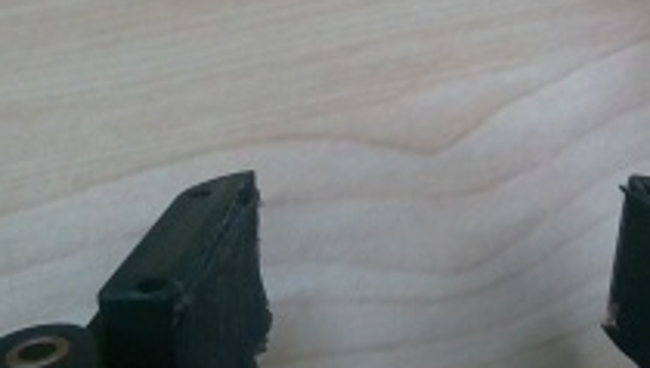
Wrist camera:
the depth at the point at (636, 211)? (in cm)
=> Approx. 8.8 cm.
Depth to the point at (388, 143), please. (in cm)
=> Approx. 13.1 cm.
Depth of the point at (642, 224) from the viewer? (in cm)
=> Approx. 8.6 cm.
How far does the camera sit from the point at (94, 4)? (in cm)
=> Approx. 15.3 cm.
